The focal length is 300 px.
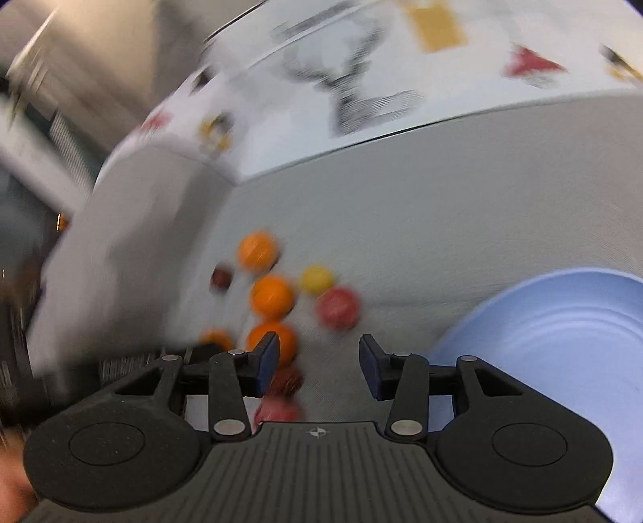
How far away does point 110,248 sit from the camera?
0.27m

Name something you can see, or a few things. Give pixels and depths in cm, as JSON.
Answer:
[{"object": "pale-blue round plate", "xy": [563, 322], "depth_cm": 12.4}]

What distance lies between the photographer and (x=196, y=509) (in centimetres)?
3.4

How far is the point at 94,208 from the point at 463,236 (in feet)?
1.34

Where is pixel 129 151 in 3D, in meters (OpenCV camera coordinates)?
(-0.279, -0.175, 0.355)

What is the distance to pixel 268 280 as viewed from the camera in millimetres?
251

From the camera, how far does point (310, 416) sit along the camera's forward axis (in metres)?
0.19

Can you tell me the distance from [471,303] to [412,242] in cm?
7.1

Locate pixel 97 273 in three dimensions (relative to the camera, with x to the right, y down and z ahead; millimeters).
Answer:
(-231, 3, 252)

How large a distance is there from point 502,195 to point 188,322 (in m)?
0.34

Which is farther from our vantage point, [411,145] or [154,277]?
[154,277]

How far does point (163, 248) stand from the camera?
0.32 m

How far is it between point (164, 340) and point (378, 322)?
0.26 meters

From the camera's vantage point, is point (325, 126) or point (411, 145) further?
point (325, 126)

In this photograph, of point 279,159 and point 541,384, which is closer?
point 541,384

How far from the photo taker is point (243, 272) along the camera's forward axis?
1.048ft

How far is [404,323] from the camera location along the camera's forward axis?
0.19 meters

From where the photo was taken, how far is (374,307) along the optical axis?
0.700 ft
